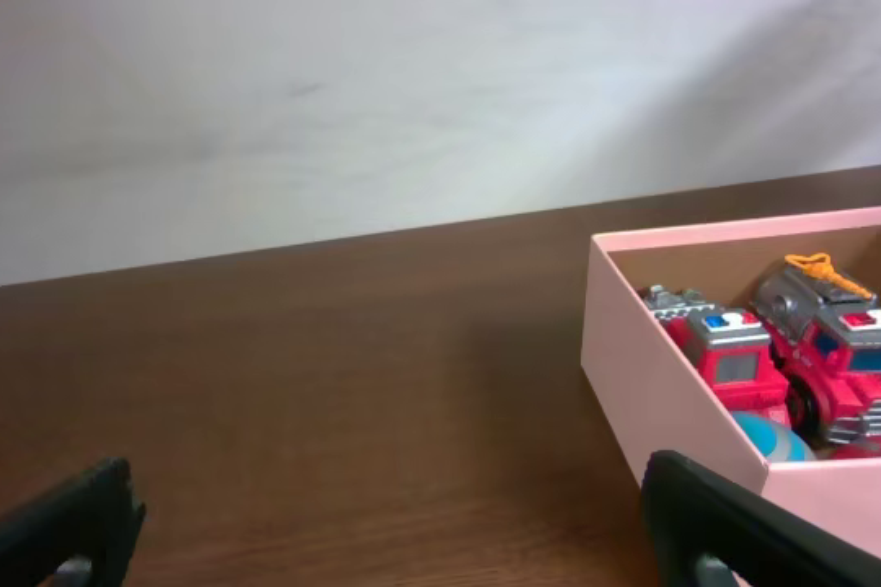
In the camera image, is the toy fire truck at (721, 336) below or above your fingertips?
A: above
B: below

A

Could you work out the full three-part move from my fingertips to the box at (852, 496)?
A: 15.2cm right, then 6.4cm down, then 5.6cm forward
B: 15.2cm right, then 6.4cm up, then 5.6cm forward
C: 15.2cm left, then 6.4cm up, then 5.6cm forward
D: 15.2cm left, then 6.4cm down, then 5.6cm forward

A

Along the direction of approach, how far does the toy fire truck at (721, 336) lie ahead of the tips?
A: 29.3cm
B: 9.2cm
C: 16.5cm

C

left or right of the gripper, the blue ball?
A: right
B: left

A

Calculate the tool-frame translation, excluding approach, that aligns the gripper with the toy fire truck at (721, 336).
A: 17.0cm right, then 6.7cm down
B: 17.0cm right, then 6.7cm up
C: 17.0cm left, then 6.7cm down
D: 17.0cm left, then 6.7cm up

A

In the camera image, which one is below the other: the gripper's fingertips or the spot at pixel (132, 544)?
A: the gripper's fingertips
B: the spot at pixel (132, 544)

B

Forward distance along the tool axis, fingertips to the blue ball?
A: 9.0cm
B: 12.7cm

B

